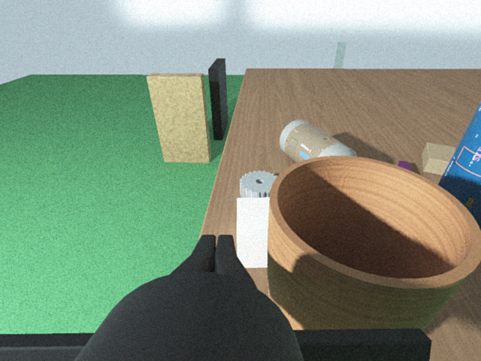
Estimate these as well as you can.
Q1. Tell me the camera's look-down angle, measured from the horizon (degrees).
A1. About 35 deg

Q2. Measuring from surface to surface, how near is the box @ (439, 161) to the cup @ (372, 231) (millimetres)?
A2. About 233 millimeters

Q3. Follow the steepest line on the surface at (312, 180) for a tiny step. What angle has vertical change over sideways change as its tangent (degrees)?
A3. About 90 deg

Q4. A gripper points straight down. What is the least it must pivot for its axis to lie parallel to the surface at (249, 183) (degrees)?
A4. About 90 deg

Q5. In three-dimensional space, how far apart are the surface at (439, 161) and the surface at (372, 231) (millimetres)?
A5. About 242 millimeters

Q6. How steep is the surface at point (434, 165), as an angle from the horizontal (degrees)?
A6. About 90 deg

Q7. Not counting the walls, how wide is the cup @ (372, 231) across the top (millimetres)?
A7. About 79 millimeters

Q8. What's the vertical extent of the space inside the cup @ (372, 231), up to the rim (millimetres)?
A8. About 113 millimeters

